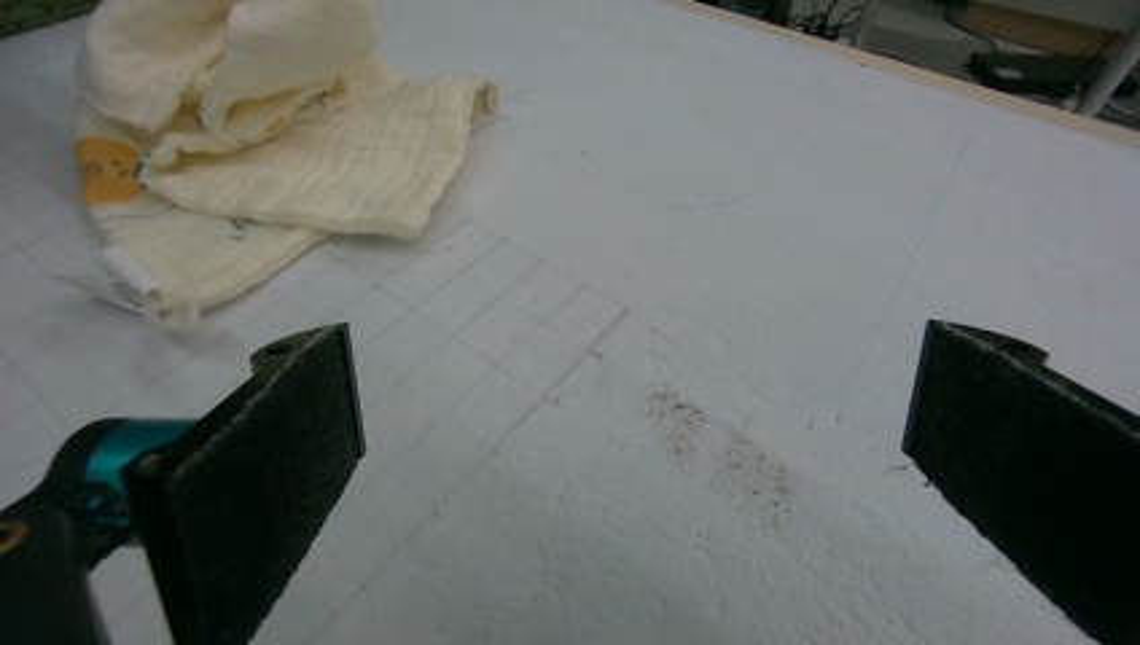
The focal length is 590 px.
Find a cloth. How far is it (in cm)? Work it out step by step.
Position in the image: (262, 143)
Edge pixels: (79, 163), (458, 163)
Size in the image = 458 - 79 = 379 px
Real size: about 15.0 cm
Depth = focal length * real size / size in the image = 590 * 15.0 / 379 = 23.4 cm
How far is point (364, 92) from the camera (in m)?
0.295
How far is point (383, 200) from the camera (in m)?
0.230
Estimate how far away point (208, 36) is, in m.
0.239
